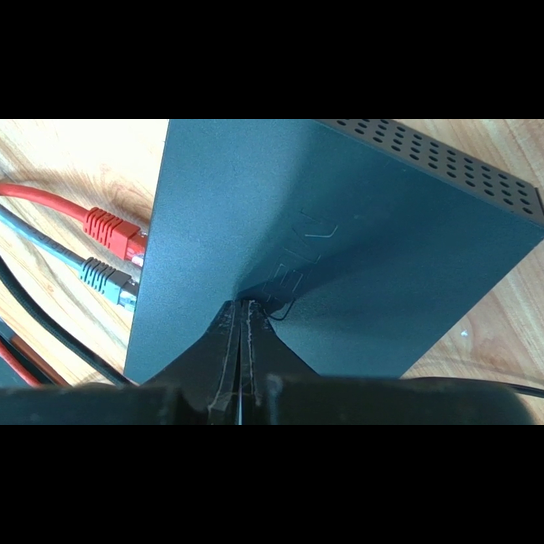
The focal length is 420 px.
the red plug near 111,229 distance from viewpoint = 16.4 centimetres
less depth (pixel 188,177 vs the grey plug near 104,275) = Pixel 188,177
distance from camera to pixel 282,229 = 12.5 centimetres
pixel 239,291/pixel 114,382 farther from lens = Pixel 114,382
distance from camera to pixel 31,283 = 23.4 centimetres
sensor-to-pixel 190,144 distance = 11.7 centimetres
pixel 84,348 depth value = 23.3 centimetres
